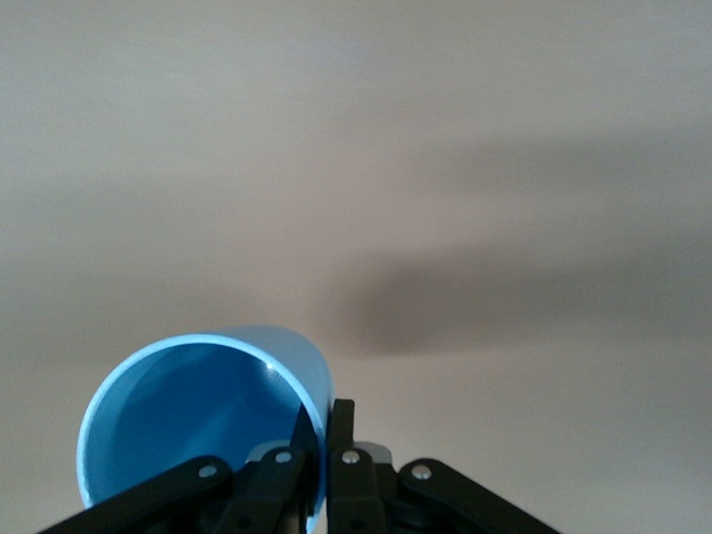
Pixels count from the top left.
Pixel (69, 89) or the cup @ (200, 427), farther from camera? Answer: pixel (69, 89)
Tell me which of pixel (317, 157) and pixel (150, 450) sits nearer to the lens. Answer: pixel (150, 450)
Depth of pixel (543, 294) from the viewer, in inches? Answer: 12.1 inches
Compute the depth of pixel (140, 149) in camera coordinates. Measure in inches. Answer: 11.6 inches
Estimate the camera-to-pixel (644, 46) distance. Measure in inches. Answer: 9.8 inches
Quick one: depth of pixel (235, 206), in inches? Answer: 11.9 inches
